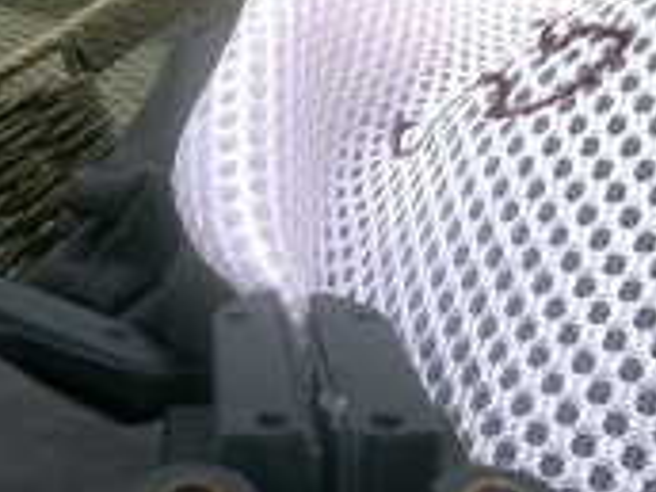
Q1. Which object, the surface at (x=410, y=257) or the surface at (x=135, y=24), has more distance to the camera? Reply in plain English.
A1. Farther: the surface at (x=135, y=24)

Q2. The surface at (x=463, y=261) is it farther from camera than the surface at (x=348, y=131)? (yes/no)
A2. no

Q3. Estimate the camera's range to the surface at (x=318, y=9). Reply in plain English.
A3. Approximately 6.5 inches.

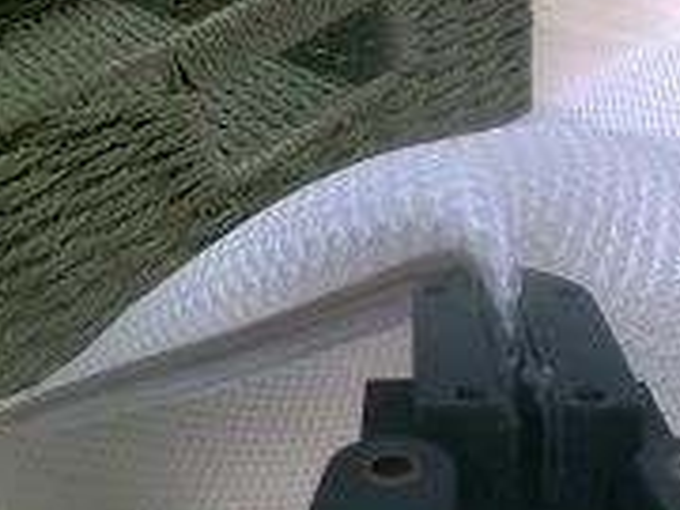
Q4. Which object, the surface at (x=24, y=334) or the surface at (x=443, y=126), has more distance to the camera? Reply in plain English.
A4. Farther: the surface at (x=443, y=126)

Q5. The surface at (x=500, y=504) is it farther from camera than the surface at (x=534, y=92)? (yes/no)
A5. no

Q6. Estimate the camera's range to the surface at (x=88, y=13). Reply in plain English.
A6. Approximately 22.7 inches.

